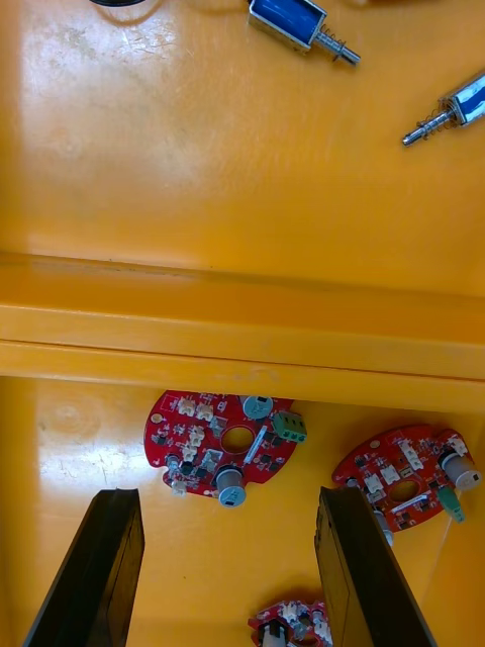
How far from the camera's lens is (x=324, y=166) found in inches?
7.69

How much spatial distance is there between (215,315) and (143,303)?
0.099ft

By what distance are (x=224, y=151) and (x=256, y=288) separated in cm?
6.9

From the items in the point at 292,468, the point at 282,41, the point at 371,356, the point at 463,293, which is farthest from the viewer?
the point at 292,468

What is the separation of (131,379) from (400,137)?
0.553 feet

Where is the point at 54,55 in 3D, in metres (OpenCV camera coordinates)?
(-0.082, -0.118, 0.179)

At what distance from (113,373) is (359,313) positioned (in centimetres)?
10.7

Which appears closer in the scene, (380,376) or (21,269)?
(380,376)

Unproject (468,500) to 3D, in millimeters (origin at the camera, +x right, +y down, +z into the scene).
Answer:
(150, 119, 250)

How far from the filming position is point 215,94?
0.185 meters

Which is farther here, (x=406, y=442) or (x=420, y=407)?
(x=406, y=442)

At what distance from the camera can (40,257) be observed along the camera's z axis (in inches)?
8.16

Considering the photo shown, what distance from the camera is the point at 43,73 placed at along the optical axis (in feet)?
0.596

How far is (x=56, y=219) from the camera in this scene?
20.2 cm

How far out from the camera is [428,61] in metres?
0.181

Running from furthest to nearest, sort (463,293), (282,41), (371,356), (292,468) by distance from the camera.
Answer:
(292,468) > (463,293) > (282,41) > (371,356)

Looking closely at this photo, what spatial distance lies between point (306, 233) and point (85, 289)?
112 millimetres

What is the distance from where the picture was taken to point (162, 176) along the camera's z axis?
7.72 inches

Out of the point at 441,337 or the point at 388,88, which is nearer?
the point at 441,337

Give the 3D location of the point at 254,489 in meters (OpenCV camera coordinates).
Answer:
(0.014, 0.113, 0.255)

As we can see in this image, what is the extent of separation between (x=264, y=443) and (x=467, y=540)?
14.7 centimetres

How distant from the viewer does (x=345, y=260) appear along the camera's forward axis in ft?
0.688

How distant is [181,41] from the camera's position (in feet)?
0.584
